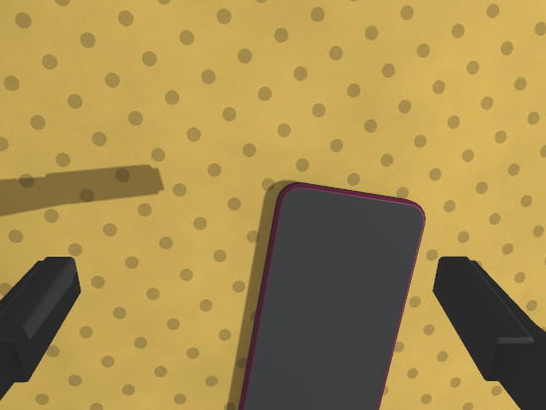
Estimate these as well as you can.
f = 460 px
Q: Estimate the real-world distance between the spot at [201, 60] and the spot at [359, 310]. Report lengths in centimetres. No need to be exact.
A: 14
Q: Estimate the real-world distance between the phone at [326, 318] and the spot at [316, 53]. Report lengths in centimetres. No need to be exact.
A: 13
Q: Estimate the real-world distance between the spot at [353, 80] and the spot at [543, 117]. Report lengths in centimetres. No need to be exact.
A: 10
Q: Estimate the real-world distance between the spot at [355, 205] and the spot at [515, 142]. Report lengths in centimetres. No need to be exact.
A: 9
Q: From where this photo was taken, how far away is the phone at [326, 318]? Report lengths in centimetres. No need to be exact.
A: 23
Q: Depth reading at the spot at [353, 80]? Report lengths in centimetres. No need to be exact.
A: 22
